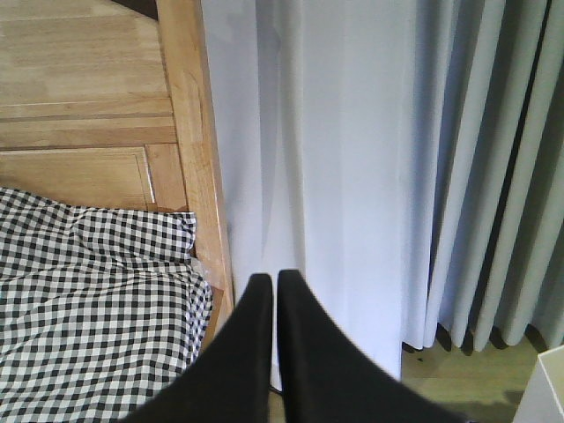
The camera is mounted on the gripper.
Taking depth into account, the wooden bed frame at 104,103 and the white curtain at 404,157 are 60 cm apart.
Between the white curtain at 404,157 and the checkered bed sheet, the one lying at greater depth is the white curtain.
